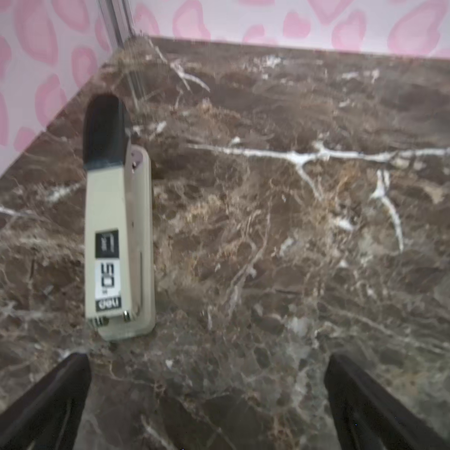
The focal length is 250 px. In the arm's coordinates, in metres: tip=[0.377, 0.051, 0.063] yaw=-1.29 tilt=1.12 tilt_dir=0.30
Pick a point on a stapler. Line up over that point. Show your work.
Stapler: at (118, 207)
Where the gripper would land: (210, 385)
Offset right in the picture ≈ -0.049 m
Offset up in the picture ≈ 0.078 m
Picture right, in the arm's axes = (cos(yaw), sin(yaw)) = (cos(-1.29), sin(-1.29)) = (0.277, -0.961)
Picture up, in the arm's axes = (-sin(yaw), cos(yaw)) = (0.961, 0.277)
Move = offset right × picture right + offset up × picture up = -0.049 × (0.277, -0.961) + 0.078 × (0.961, 0.277) = (0.061, 0.069) m
New position = tip + move = (0.377, 0.051) + (0.061, 0.069) = (0.438, 0.120) m
Distance to move = √(0.061² + 0.069²) = 0.092 m
Lined up before moving (within 0.02 m)? 0.092 ≥ 0.02, so no
